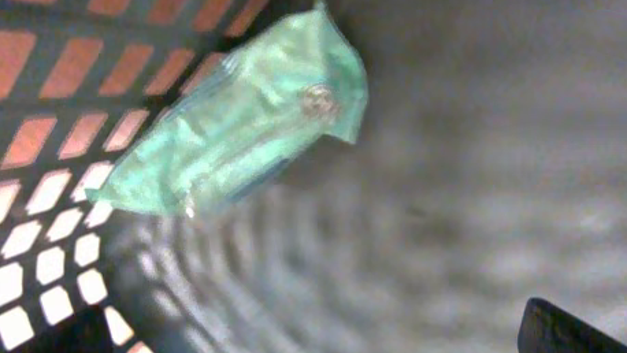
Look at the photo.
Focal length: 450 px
Input: Could you estimate how far the spot at pixel (407, 108) is from the camera, in cm?
Output: 19.9
Input: Which of these two is further from the camera: the spot at pixel (441, 3), the spot at pixel (360, 333)?
Output: spot at pixel (360, 333)
Input: The spot at pixel (459, 81) is how far from the spot at pixel (441, 3), in cm?
Output: 3.3
Input: Find which of the spot at pixel (316, 278) and the spot at pixel (459, 81) lies farther from the camera.
Output: spot at pixel (316, 278)
Input: At what distance from the camera does the spot at pixel (498, 75) appear, in cm?
Output: 18.2
